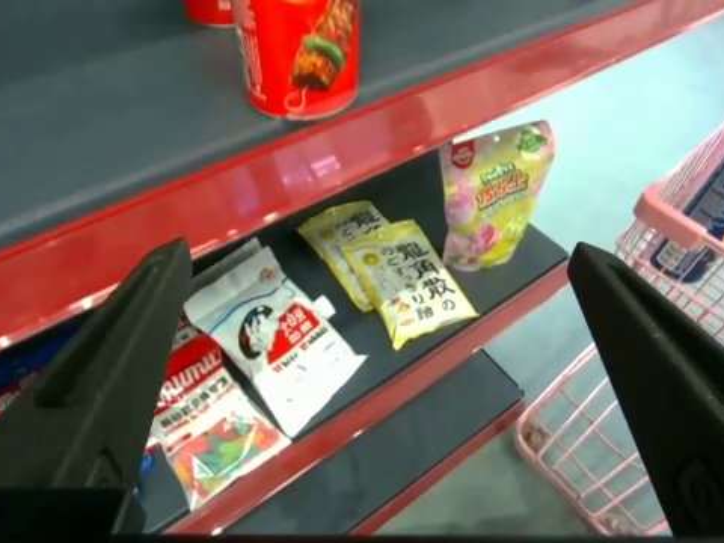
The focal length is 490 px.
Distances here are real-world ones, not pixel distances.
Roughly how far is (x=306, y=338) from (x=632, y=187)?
1.481 meters

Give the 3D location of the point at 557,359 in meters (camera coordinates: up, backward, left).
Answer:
(-0.219, -1.227, -0.480)

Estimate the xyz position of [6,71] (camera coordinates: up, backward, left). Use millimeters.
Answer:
(129, -312, 229)

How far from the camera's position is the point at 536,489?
1.029 m

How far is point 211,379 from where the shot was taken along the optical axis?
571mm

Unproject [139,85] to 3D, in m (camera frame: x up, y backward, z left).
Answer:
(0.114, -0.299, 0.136)

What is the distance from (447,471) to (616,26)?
2.711 ft

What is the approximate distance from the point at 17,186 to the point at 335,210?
1.905 feet

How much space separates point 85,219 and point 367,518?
83.3 cm

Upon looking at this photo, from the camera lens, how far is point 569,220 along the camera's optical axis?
1.575 m

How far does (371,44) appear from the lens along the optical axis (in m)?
0.330

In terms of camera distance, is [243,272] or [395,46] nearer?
[395,46]

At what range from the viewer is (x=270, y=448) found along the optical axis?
1.851 feet

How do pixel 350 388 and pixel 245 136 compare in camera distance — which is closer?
pixel 245 136

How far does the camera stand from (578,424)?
1.098m

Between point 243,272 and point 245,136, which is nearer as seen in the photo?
point 245,136

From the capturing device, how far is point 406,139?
311mm

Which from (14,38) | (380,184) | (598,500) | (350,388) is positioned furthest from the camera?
(598,500)

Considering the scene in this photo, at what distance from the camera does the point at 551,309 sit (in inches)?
51.58

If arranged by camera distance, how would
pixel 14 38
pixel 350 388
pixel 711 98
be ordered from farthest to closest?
pixel 711 98
pixel 350 388
pixel 14 38

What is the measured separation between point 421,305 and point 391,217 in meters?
0.189

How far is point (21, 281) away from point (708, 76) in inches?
104.32

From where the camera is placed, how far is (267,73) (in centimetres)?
25.5
